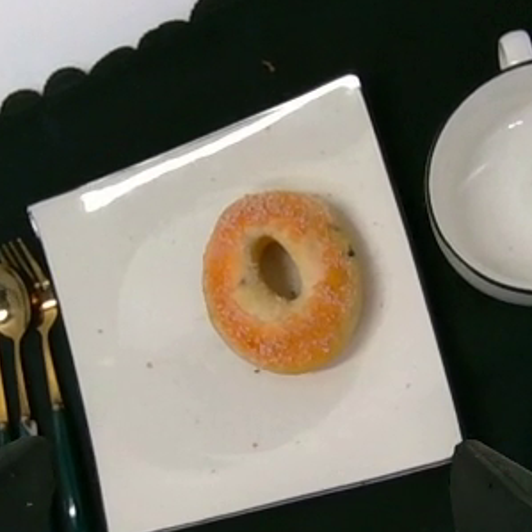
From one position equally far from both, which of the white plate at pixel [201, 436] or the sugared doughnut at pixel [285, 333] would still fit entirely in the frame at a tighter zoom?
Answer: the sugared doughnut
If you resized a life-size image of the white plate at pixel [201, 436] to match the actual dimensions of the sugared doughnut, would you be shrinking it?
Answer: yes
